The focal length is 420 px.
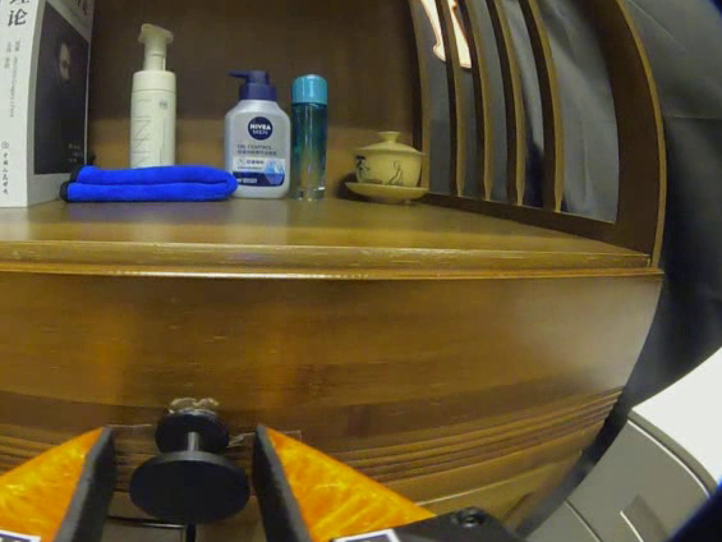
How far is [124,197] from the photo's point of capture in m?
0.265

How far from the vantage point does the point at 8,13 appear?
0.538 ft

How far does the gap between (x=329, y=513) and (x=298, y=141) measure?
37.4 centimetres

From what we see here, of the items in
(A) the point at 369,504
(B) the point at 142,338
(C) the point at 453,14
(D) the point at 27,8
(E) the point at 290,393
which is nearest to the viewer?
(A) the point at 369,504

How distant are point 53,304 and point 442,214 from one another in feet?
1.021

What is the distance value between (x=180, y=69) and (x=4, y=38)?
9.69 inches

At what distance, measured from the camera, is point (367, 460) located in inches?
6.69

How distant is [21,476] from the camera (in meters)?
0.075

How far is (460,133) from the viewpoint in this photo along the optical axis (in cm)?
43.3

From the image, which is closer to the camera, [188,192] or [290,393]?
[290,393]

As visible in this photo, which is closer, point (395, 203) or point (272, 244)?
point (272, 244)

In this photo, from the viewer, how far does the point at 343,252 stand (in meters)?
0.146

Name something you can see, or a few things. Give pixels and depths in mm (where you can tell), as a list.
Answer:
- blue pump [258, 139]: 351 mm
- folded blue cloth [150, 183]: 281 mm
- wooden countertop [389, 240]
- white pump bottle [153, 105]: 313 mm
- teal bottle [309, 132]: 387 mm
- lidded ceramic cup [389, 165]: 413 mm

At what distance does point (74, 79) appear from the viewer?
27.9 centimetres

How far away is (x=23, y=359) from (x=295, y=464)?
0.105 meters

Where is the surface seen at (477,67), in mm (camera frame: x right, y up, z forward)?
(143, 228, 374)

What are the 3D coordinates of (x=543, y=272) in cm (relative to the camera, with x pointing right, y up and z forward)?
(8.8, -0.1, 18.3)

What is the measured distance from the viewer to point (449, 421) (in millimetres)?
181
